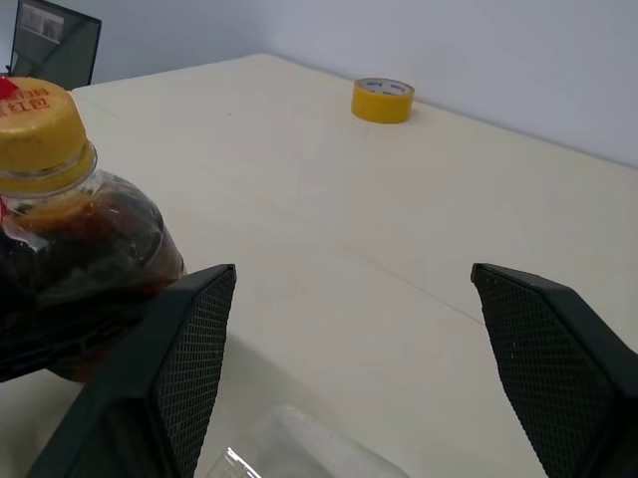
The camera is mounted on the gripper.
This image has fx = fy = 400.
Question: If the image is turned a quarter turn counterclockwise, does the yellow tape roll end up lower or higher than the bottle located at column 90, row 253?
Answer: higher

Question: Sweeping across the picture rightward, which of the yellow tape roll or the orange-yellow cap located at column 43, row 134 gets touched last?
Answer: the yellow tape roll

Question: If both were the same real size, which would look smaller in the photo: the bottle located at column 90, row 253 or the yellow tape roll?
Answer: the yellow tape roll

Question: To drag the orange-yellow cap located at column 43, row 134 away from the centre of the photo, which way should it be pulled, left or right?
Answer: left

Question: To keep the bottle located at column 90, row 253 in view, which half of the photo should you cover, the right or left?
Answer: right

